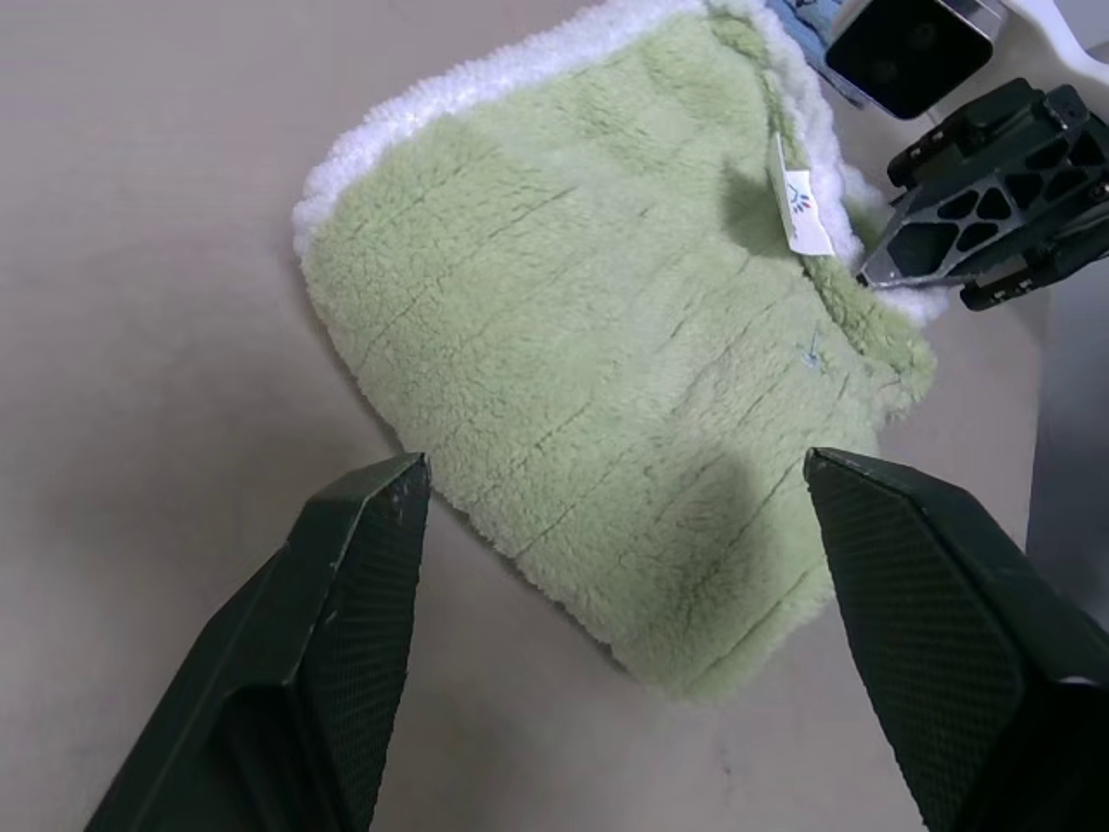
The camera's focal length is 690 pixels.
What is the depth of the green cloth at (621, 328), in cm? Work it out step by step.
True size ≈ 12.1 cm
Edges: (498, 100), (786, 633)
Size in pixels = √((786 - 498)² + (633 - 100)²) = 606 px
Depth = focal length × true size / size in pixels = 690 × 12.1 / 606 = 13.8 cm
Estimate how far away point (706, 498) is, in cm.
12.5
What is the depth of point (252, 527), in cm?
11.7
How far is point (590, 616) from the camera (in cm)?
12.4
